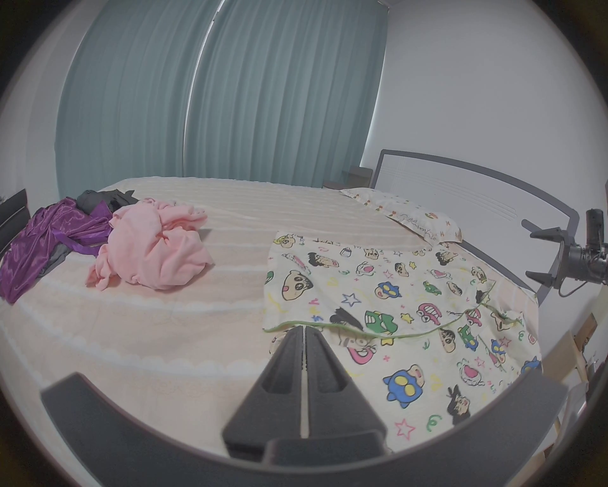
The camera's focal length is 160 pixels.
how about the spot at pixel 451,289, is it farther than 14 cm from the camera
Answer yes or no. yes
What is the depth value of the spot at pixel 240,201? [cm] approx. 57.0 cm
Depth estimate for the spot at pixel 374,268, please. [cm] approx. 30.9 cm
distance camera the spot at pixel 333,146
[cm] approx. 146.2 cm
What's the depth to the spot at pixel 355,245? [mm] approx. 414 mm
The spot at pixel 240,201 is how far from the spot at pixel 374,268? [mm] approx. 496 mm
